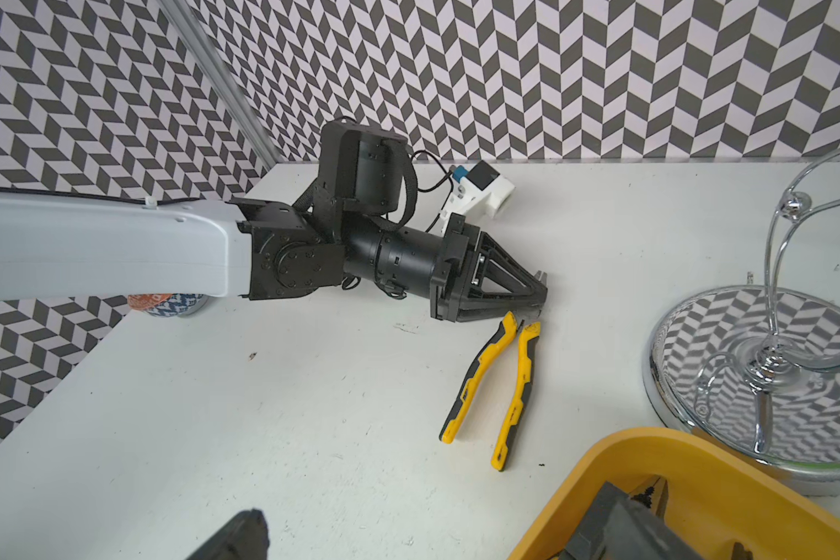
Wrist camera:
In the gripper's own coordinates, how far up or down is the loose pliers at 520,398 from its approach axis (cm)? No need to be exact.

11 cm down.

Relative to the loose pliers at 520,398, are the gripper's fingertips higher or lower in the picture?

Lower.

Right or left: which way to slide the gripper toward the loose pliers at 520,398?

Right.

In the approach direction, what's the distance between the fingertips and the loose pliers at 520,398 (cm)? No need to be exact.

17 cm.

